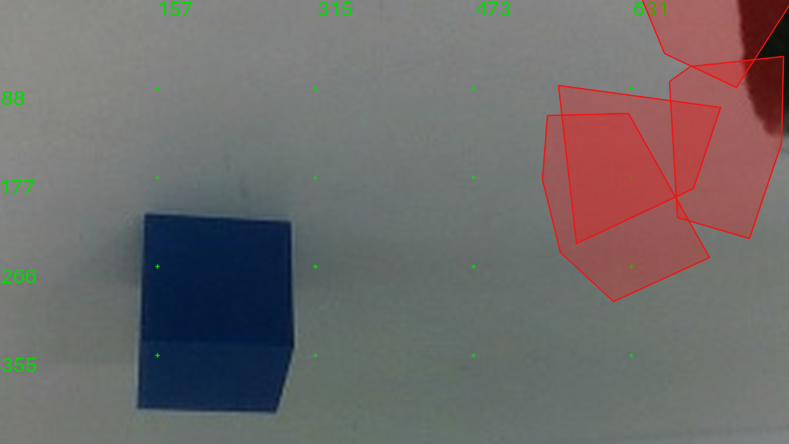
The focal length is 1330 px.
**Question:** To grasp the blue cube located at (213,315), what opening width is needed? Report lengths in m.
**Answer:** 0.050m.

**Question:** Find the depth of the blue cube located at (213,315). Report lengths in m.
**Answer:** 0.441m.

